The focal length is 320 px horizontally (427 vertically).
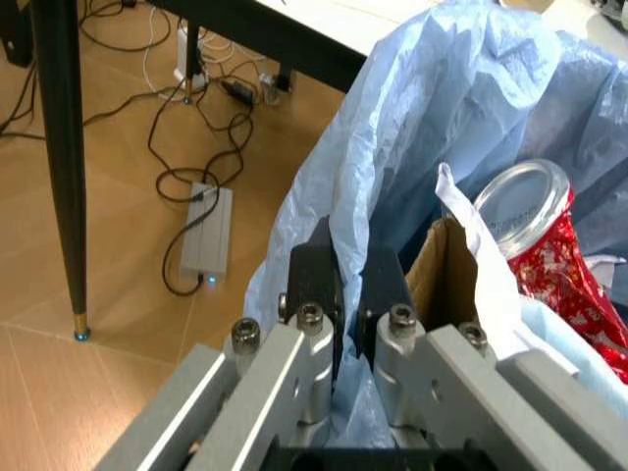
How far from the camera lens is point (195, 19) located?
301 millimetres

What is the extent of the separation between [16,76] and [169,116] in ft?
1.54

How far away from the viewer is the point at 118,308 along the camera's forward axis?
84.1 centimetres

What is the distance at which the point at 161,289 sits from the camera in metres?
0.90

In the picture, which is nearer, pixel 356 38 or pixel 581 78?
pixel 581 78

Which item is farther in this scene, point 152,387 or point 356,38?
point 152,387

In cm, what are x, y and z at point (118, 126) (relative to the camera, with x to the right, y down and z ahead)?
(-67.4, -29.6, 109.6)

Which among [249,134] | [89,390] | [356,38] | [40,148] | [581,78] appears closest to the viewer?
[581,78]

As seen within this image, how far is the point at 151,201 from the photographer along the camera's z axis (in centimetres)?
101.3

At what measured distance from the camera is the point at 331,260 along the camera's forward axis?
0.369ft

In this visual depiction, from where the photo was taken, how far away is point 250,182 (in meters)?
1.18

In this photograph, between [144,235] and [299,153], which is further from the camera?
[299,153]

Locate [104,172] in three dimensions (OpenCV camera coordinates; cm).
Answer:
(-66.0, -16.1, 100.2)

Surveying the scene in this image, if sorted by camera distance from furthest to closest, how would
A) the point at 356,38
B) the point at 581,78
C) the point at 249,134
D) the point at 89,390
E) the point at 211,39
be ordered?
the point at 211,39
the point at 249,134
the point at 89,390
the point at 356,38
the point at 581,78

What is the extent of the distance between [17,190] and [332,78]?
1024 millimetres

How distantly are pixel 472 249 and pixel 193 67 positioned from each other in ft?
4.14

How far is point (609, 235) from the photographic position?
0.603 ft

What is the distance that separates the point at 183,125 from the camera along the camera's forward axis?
1195mm

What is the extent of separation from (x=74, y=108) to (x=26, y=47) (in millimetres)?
933

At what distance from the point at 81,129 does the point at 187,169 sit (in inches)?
25.59

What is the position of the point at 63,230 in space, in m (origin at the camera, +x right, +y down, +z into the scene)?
(-0.445, -0.013, 0.564)

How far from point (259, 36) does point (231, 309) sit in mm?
724

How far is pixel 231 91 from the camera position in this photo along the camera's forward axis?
1.35 meters
